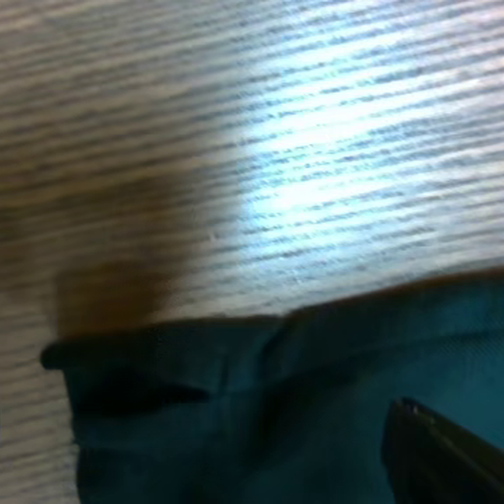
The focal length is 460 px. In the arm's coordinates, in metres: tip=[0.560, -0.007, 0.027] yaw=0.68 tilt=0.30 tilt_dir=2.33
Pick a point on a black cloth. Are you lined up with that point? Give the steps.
Black cloth: pixel (230, 406)
Where the gripper would land: (192, 362)
Error right in the picture ≈ 0.010 m
Error up in the picture ≈ -0.013 m
Picture right, in the arm's axes = (cos(yaw), sin(yaw)) = (cos(0.68), sin(0.68)) = (0.778, 0.629)
Picture up, in the arm's axes = (-sin(yaw), cos(yaw)) = (-0.629, 0.778)
Move = error right × picture right + error up × picture up = 0.010 × (0.778, 0.629) + (-0.013) × (-0.629, 0.778) = (0.016, -0.004) m
Goal = tip + move = (0.560, -0.007) + (0.016, -0.004) = (0.576, -0.011) m
Length of the move = √(0.016² + (-0.004)²) = 0.016 m
Lined up (within 0.02 m)? 0.016 < 0.02, so yes
